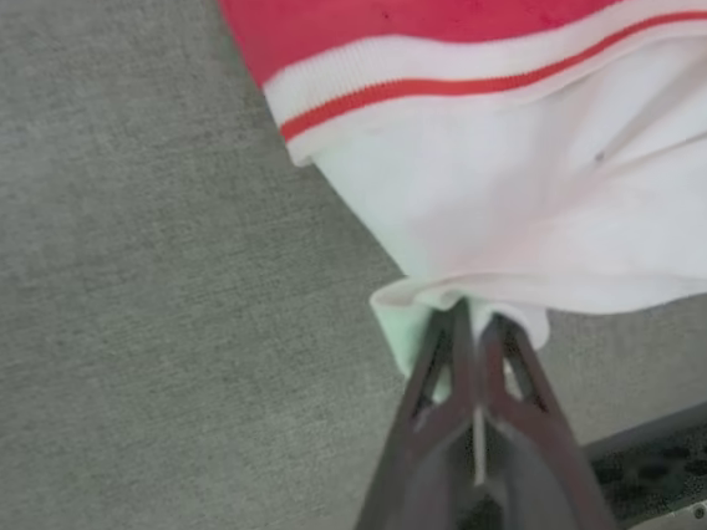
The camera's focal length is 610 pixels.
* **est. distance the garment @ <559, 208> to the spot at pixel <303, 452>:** 101 millimetres
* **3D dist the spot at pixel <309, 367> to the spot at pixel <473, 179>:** 71 millimetres
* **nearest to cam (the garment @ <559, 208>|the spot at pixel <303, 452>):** the garment @ <559, 208>
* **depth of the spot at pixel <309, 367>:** 178 millimetres
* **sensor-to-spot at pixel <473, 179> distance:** 147 millimetres
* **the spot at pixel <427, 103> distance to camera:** 146 millimetres
